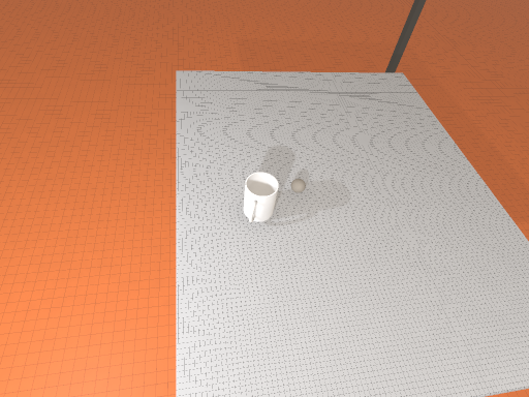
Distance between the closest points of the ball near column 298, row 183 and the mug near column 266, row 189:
78 mm
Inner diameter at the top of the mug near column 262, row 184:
80 mm
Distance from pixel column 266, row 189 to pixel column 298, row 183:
101 mm
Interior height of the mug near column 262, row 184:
106 mm
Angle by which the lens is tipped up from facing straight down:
40 degrees
